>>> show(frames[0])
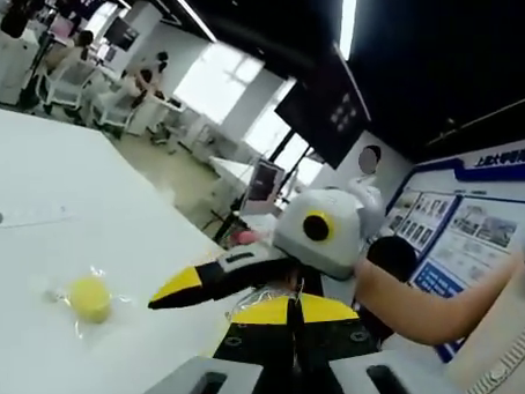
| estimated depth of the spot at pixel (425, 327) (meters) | 0.25 |
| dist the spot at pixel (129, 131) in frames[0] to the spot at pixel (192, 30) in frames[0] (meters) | 3.48 |
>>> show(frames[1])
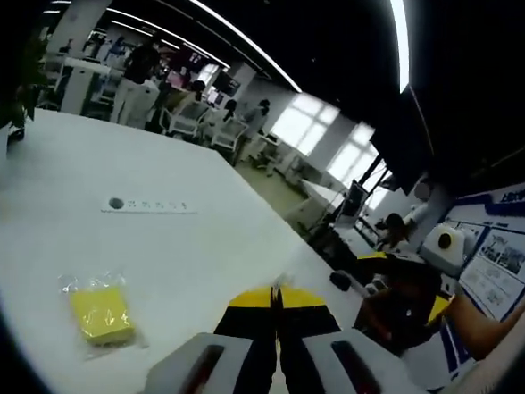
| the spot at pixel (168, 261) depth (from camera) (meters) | 0.35 |
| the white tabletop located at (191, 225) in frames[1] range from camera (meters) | 0.49 |
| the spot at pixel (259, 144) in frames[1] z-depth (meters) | 4.73 |
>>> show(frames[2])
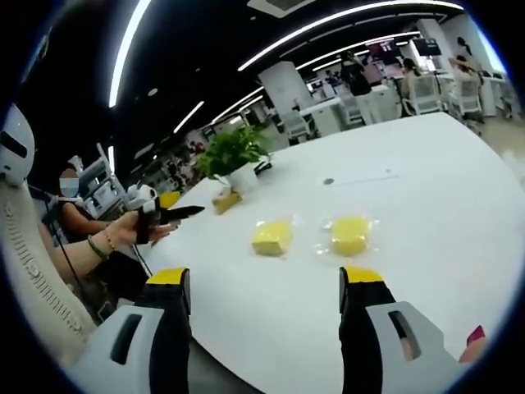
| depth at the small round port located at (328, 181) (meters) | 0.58 |
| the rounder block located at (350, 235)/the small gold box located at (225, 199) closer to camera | rounder block |
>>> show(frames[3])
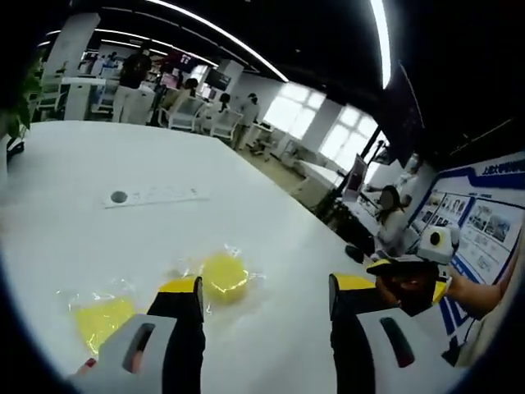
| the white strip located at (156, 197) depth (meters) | 0.36 |
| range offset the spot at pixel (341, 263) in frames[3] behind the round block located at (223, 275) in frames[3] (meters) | 0.27 |
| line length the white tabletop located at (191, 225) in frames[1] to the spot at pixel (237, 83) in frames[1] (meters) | 3.62 |
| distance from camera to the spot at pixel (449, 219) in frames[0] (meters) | 1.96 |
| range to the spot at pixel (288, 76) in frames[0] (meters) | 4.95 |
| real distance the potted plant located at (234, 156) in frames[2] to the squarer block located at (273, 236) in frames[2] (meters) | 0.49 |
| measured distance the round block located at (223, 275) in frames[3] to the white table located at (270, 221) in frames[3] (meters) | 0.31 |
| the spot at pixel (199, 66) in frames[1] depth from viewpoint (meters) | 2.59 |
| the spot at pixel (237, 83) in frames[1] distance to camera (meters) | 3.25 |
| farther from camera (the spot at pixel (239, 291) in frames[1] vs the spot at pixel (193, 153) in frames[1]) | spot at pixel (193, 153) in frames[1] |
